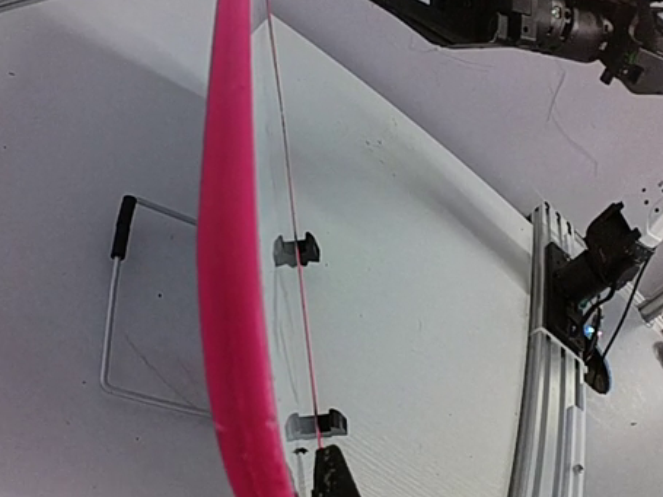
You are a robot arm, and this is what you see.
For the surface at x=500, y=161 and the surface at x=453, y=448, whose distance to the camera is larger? The surface at x=500, y=161
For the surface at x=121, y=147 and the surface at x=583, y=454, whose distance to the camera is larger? The surface at x=583, y=454
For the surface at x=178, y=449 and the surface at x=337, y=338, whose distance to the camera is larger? The surface at x=337, y=338
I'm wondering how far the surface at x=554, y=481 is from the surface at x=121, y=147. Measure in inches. 20.5 in
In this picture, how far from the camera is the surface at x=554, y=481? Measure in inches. 16.8 in
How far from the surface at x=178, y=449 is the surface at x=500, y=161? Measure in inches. 27.0 in
